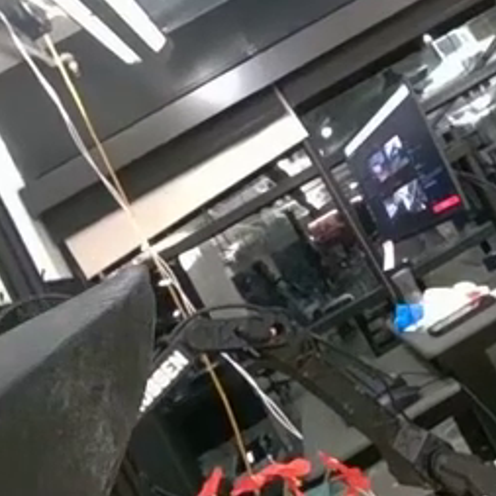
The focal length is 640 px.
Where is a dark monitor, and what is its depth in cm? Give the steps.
Location: (395, 155)
Edges: (375, 116), (427, 228)
Apparent size = sqrt((427 - 375)^2 + (228 - 116)^2) = 123 px
Physical size ≈ 30.8 cm
Distance = focal length * physical size / apparent size = 640 * 30.8 / 123 = 160.3 cm
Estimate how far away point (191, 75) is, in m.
3.54
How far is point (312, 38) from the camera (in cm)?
351.0
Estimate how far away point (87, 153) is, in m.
3.57
